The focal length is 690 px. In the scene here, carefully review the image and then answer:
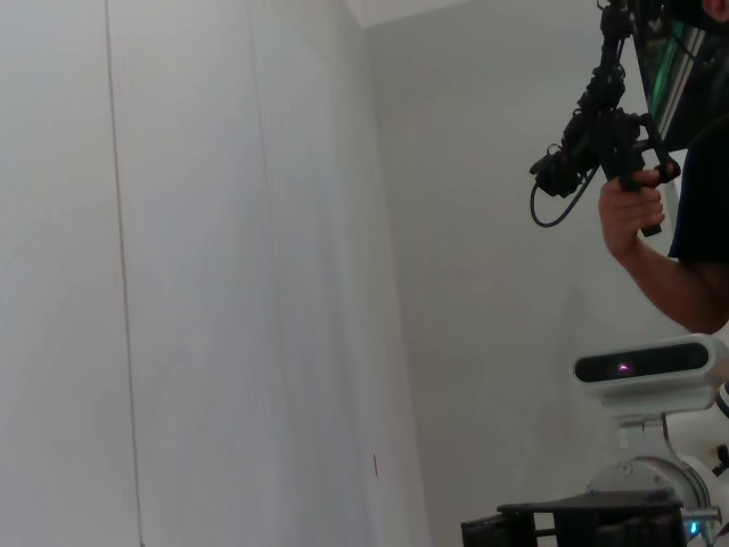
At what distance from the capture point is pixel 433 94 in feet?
5.666

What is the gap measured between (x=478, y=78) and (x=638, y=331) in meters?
0.707

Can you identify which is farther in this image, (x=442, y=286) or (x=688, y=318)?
(x=442, y=286)

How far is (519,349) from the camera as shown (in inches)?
60.30

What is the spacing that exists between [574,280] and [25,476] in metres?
1.248

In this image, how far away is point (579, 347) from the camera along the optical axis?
4.924 ft

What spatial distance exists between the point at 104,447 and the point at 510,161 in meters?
1.248

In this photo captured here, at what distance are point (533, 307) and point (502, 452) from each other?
0.324 meters

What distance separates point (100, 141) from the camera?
0.690 metres

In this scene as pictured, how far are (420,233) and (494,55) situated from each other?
47.6cm

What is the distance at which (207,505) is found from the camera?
2.454 feet

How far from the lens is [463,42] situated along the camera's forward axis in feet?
5.682

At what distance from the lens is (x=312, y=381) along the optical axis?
1056 millimetres

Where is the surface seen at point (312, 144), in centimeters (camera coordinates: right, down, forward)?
(-8.2, -24.4, 127.9)

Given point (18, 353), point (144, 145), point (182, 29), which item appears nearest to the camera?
point (18, 353)

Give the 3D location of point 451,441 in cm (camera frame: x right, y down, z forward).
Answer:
(20.8, 36.4, 153.1)

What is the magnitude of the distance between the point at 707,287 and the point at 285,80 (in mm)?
762

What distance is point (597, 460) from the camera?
1.441 meters

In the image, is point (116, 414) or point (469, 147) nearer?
point (116, 414)

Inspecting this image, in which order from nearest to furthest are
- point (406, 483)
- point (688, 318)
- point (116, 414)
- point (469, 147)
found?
1. point (116, 414)
2. point (688, 318)
3. point (406, 483)
4. point (469, 147)

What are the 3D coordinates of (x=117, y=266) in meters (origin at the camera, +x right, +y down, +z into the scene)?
(-0.231, -0.010, 0.675)

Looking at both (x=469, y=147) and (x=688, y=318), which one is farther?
(x=469, y=147)

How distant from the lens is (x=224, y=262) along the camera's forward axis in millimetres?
871
